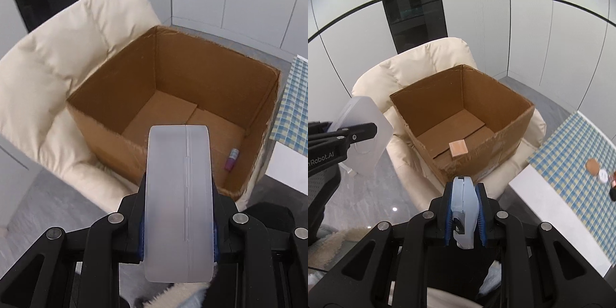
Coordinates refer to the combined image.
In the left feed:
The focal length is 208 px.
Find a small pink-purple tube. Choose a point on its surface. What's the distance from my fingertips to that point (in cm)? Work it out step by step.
Where the fingertips would meet: at (175, 182), depth ≈ 13.1 cm
Small pink-purple tube: at (232, 159), depth ≈ 47.0 cm
Forward = object depth - fingertip depth = 47.0 - 13.1 = 33.9 cm
Right of the fingertips ≈ 13.2 cm
Down from the fingertips ≈ 3.9 cm
Distance = √(forward² + right² + down²) = √(33.9² + 13.2² + 3.9²) = 36.6 cm
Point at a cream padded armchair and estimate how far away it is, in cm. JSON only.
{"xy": [42, 88], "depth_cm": 34.1}
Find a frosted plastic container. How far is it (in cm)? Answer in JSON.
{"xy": [180, 202], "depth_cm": 7.8}
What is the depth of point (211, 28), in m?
1.458
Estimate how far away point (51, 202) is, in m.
0.812
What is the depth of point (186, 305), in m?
0.234
